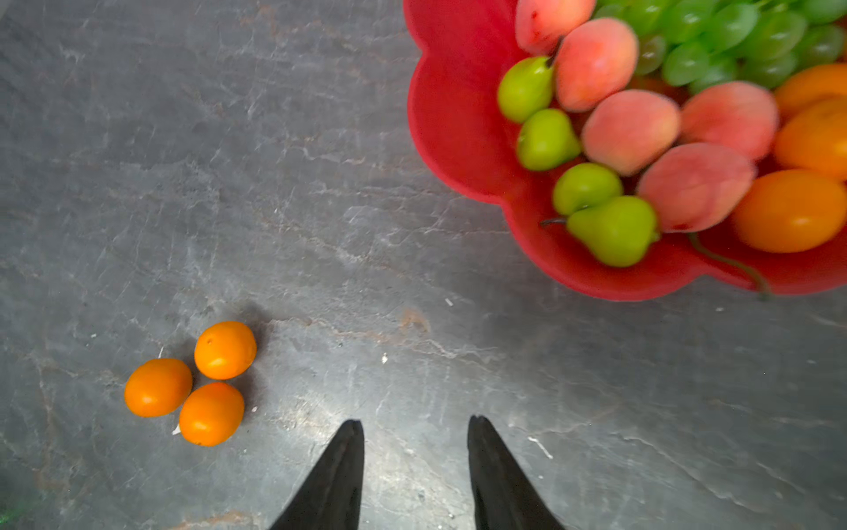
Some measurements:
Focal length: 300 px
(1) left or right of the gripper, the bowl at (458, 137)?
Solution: Right.
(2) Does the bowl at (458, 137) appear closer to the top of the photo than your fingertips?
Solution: Yes.
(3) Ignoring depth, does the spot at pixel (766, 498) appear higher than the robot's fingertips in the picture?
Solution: No.
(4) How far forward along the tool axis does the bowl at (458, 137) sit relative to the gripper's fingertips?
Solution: 11.6 cm.
